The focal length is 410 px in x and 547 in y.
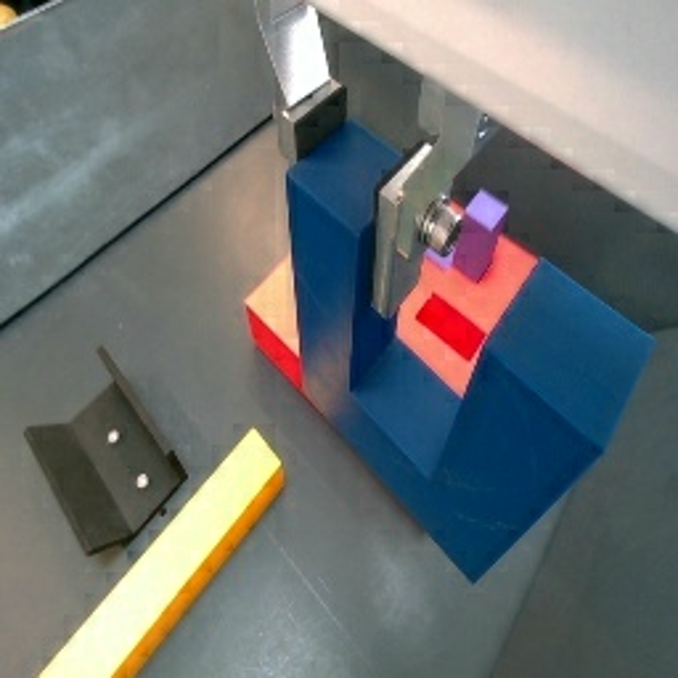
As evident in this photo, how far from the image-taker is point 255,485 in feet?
1.133

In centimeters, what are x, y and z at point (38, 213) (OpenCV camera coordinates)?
(-34.8, -11.2, 48.6)

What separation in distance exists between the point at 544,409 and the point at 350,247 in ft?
0.209

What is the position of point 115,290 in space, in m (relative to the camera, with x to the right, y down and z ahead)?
(-0.259, -0.044, 0.492)

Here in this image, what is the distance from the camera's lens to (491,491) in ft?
0.434

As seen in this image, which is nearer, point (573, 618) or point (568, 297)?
point (568, 297)

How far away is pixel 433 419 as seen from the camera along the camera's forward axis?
17.6 cm

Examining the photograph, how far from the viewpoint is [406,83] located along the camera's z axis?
54.8 cm

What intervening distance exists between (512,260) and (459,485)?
33.3 cm

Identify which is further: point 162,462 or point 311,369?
point 162,462

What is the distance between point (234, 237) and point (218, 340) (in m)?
0.121

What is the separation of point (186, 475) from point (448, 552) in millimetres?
279

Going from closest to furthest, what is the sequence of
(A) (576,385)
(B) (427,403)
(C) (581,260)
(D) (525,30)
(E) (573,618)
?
1. (D) (525,30)
2. (A) (576,385)
3. (B) (427,403)
4. (E) (573,618)
5. (C) (581,260)

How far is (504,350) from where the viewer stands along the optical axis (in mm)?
106

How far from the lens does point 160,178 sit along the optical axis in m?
0.553

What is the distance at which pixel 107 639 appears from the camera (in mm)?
296

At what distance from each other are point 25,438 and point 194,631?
0.767ft

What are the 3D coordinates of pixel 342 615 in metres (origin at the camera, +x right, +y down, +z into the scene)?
(0.009, 0.169, 0.334)

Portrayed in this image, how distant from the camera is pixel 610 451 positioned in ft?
1.221

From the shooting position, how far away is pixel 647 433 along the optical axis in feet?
1.176

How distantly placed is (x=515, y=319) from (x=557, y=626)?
275mm

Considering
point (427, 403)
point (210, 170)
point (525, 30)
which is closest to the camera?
point (525, 30)

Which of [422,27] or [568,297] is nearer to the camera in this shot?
[422,27]
